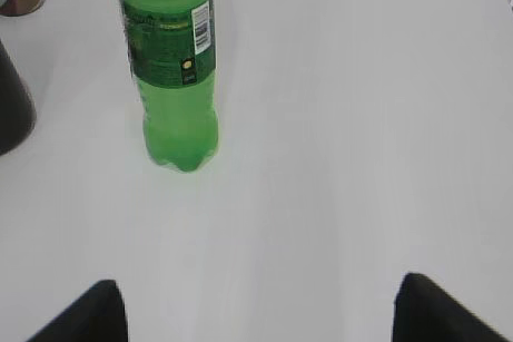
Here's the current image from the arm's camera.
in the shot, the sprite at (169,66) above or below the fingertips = above
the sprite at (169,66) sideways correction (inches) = 2 left
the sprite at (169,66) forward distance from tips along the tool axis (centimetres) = 26
